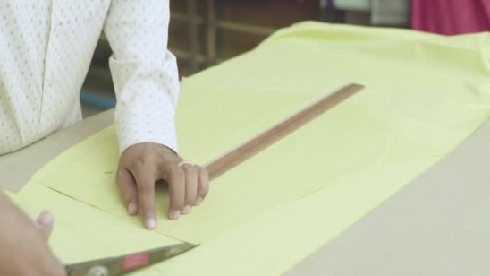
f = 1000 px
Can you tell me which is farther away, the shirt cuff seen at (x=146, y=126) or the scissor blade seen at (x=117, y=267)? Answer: The shirt cuff
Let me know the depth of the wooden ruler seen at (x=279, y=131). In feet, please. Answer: 4.9 feet
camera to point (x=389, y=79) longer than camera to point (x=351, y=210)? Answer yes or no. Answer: Yes
